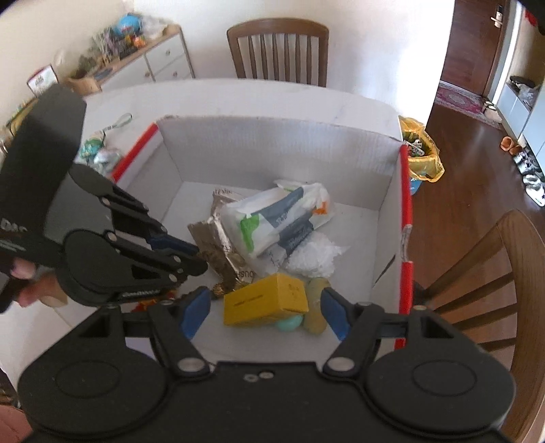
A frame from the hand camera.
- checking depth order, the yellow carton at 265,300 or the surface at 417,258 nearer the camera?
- The yellow carton at 265,300
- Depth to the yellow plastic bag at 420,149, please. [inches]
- 39.2 inches
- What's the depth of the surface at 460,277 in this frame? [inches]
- 15.9 inches
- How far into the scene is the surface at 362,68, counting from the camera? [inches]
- 36.5 inches
